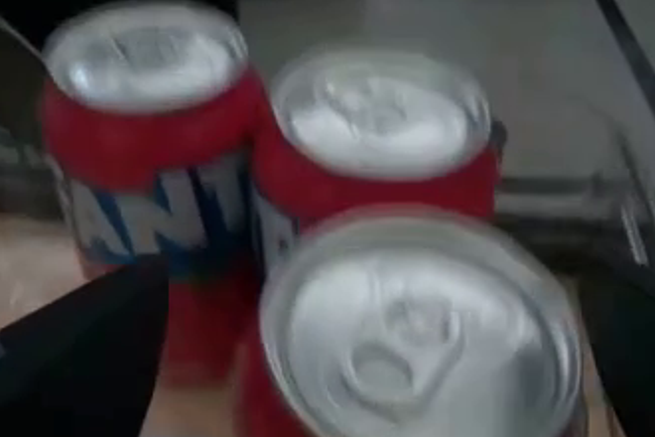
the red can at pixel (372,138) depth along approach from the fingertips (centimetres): 5.3
